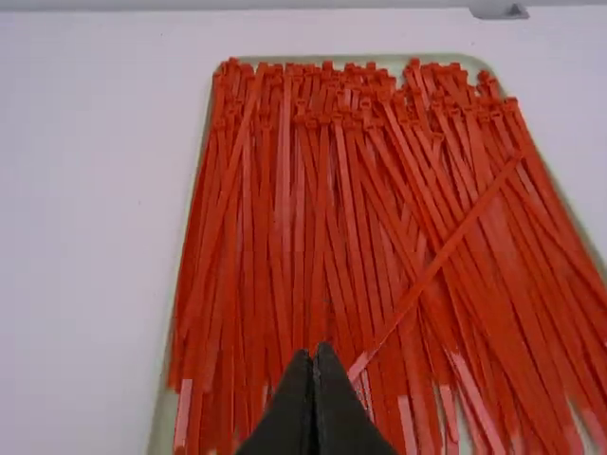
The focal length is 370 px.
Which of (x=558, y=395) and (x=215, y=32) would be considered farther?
(x=215, y=32)

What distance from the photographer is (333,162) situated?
0.274 meters

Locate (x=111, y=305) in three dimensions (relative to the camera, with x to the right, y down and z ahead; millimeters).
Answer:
(-117, 43, 214)

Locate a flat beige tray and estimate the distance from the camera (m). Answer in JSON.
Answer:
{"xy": [194, 181], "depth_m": 0.267}

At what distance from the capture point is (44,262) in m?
0.230

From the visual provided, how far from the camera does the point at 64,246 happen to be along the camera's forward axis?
236 mm

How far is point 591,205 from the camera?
0.268 m

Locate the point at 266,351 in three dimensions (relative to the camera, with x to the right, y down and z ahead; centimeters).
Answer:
(-2.4, 6.4, 19.7)

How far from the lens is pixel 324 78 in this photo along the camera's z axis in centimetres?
33.4

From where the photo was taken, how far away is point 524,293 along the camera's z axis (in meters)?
0.217

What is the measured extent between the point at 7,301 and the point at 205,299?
0.117 meters

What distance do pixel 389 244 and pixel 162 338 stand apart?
0.470 ft

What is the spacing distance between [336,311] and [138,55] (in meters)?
0.334

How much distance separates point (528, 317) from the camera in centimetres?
20.9

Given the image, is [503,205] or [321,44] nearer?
[503,205]

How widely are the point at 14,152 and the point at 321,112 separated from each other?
243mm

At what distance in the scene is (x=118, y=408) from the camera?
18.3 centimetres

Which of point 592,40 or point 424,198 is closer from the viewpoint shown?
point 424,198
